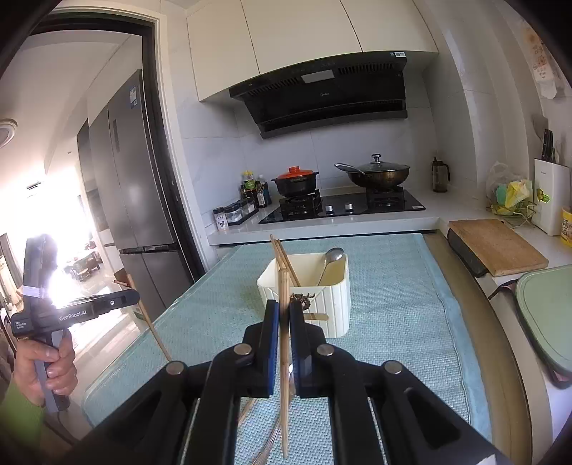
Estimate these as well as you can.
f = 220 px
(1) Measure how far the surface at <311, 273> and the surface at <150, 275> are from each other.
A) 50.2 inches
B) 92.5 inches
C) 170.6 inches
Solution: A
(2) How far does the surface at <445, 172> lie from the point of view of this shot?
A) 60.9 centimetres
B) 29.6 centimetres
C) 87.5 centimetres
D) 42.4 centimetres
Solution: C
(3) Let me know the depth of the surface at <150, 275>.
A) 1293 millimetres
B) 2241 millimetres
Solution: A
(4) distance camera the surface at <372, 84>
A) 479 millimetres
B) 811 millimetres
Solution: B
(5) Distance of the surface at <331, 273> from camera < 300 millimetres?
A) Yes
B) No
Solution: B
